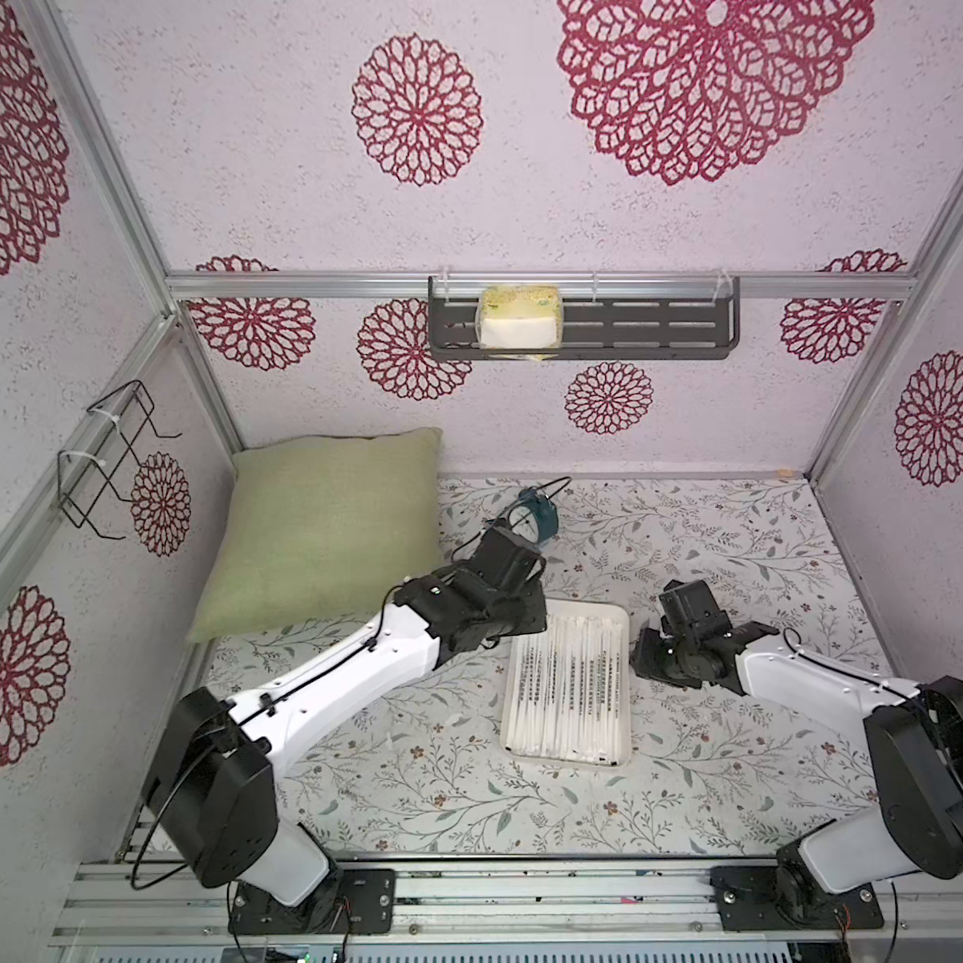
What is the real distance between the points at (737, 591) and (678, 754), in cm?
33.0
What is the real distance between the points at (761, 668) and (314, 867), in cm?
51.6
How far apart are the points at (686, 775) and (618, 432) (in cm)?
66.2
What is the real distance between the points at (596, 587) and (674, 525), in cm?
22.4
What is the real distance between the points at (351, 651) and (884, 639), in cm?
97.1
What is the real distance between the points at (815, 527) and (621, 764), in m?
0.628
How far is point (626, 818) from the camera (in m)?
0.823
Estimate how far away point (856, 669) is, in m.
0.549
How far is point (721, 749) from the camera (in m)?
0.885
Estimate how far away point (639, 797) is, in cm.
84.0
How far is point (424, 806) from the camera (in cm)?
83.5
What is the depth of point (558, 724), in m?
0.894
